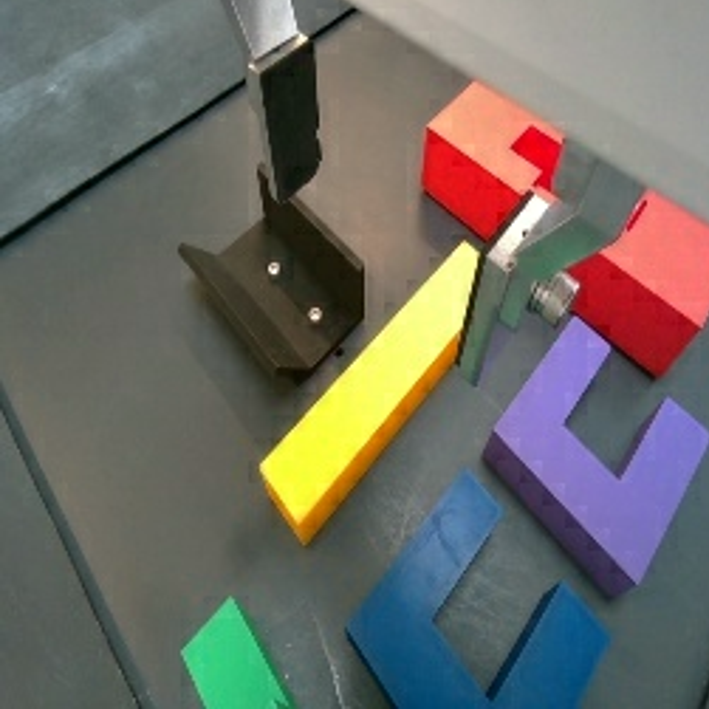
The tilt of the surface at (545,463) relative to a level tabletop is 1°.
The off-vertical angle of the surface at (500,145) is 90°.
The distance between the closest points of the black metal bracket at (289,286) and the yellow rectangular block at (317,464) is 31 mm.
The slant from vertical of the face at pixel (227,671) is 83°.
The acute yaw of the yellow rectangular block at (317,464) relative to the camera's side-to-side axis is 44°.
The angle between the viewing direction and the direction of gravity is 33°.
